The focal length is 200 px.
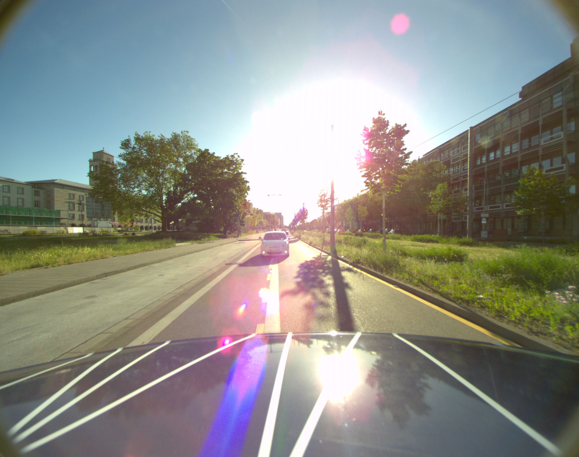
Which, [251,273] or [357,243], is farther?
[357,243]

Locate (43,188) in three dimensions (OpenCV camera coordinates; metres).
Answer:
(-94.47, -16.00, 77.86)

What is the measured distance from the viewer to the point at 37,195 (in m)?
76.0

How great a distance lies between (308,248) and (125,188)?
151ft

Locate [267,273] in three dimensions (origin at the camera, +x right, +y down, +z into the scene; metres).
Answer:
(-0.89, 1.66, 7.94)

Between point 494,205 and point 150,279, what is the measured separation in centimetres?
4756

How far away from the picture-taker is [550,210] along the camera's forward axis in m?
22.1

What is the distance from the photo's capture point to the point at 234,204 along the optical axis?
30195 millimetres

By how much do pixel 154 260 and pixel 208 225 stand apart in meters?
37.4

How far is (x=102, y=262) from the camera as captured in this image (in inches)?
361

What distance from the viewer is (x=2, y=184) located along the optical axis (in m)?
66.8

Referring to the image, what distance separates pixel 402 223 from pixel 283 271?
7199 centimetres

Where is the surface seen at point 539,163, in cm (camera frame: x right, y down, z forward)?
(3373, -916, 2756)

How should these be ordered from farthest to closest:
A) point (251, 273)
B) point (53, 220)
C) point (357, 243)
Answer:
point (53, 220) > point (357, 243) > point (251, 273)

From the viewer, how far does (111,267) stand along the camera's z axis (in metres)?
8.24

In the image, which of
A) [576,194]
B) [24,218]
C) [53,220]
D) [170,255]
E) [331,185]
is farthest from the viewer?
[53,220]

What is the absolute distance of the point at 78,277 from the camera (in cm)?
645

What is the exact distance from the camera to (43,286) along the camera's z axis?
5455 mm

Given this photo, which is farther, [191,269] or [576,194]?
[576,194]

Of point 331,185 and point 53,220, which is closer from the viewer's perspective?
point 331,185

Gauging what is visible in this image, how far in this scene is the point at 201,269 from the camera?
8.93 meters

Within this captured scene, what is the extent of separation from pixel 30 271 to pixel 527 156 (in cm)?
4936

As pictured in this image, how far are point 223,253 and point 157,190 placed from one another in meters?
32.2
